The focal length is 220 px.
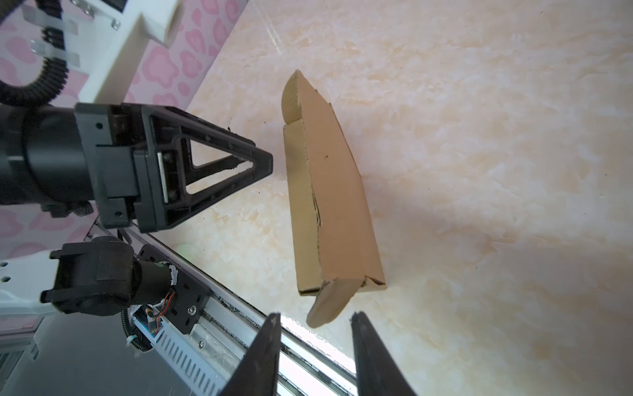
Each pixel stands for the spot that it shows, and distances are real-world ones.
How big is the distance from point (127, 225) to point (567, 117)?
0.46m

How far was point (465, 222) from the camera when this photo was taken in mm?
273

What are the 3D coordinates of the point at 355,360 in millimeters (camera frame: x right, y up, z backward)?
(16, -59, -87)

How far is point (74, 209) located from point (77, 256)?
0.616ft

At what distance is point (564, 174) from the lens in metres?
0.26

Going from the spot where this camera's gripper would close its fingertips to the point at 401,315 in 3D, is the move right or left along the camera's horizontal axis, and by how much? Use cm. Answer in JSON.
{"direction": "right", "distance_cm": 10.5}

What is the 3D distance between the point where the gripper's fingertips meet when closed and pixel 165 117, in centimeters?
12.5

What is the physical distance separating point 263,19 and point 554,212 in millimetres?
694

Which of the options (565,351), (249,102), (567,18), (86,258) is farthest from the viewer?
(249,102)

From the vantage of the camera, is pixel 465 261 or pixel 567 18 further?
pixel 567 18

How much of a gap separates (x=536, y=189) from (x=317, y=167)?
0.28 metres

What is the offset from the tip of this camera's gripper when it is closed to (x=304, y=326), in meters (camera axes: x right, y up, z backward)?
(-0.013, -0.111, -0.206)

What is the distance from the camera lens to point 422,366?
243 mm

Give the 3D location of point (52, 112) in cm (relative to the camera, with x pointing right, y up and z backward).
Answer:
(-15.4, 4.7, -13.0)

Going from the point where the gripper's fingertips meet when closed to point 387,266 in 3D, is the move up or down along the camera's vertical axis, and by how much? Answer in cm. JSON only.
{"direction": "down", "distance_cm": 3.1}

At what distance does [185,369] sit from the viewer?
1.100 ft

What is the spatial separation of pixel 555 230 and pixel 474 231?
0.07m

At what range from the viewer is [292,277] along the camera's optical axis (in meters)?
0.33

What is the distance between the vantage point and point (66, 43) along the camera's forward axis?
0.13 meters

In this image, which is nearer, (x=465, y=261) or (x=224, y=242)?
(x=465, y=261)

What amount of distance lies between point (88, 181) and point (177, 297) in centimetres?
30.7

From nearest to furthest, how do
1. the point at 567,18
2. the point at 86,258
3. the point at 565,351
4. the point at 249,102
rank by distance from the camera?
the point at 565,351
the point at 86,258
the point at 567,18
the point at 249,102

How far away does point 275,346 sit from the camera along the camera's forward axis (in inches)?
3.24

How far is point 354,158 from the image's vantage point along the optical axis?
35.5 cm

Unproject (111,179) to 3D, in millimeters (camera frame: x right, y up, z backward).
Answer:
(-111, 10, -121)

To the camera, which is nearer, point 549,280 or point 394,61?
point 549,280

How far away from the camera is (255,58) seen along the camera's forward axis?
538 mm
